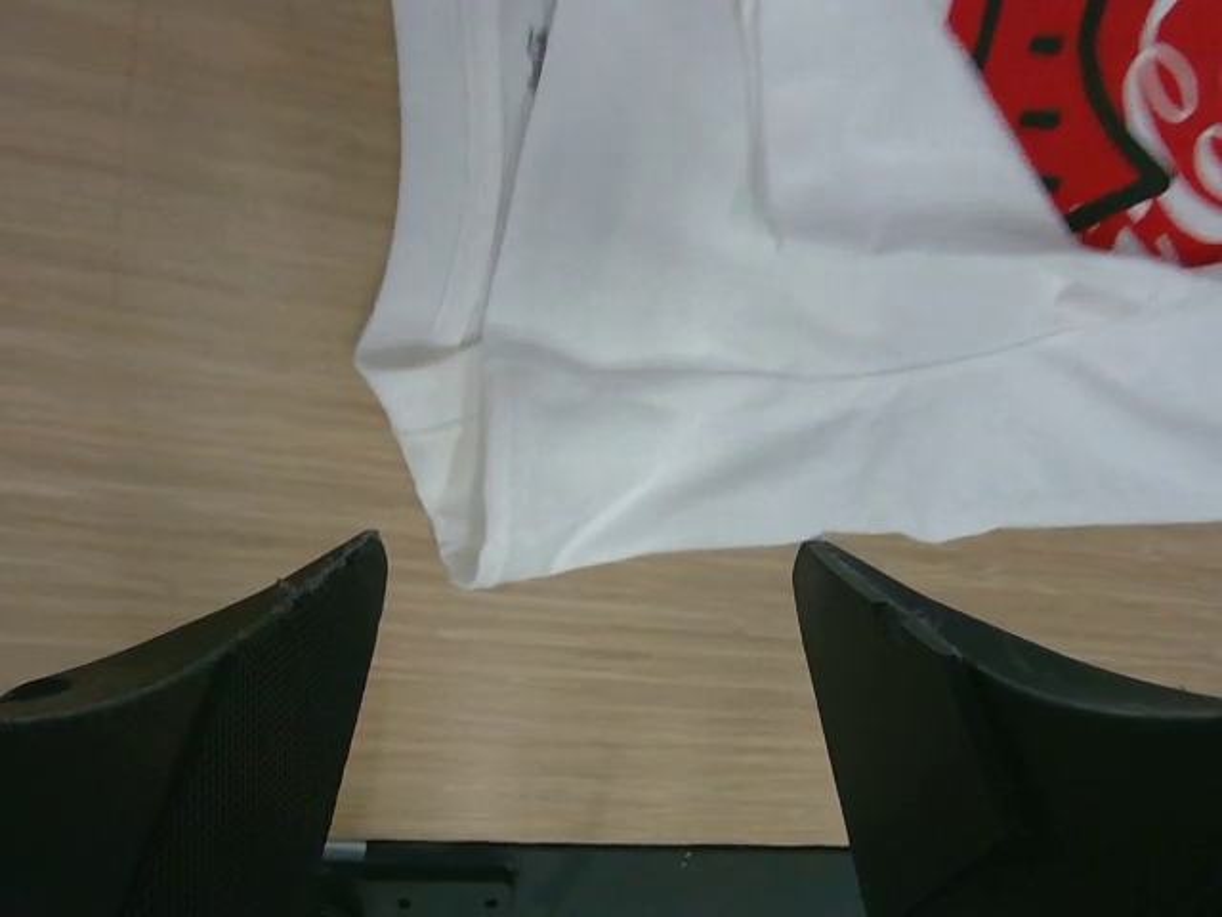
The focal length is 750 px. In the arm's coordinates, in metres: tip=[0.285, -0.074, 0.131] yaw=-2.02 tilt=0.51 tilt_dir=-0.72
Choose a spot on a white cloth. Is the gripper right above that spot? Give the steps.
White cloth: pixel (625, 373)
Spot straight below the gripper: (548, 386)
Gap right in the image ≈ 0.026 m
Gap up in the image ≈ 0.003 m
Image right, in the arm's axes = (cos(yaw), sin(yaw)) = (cos(-2.02), sin(-2.02)) = (-0.434, -0.901)
Image up, in the arm's axes = (-sin(yaw), cos(yaw)) = (0.901, -0.434)
Move = gap right · image right + gap up · image up = 0.026 · (-0.434, -0.901) + 0.003 · (0.901, -0.434) = (-0.009, -0.025) m
Goal = tip + move = (0.285, -0.074) + (-0.009, -0.025) = (0.276, -0.099) m
Length of the move = √((-0.009)² + (-0.025)²) = 0.027 m
Lined up (within 0.02 m)? 0.027 ≥ 0.02, so no
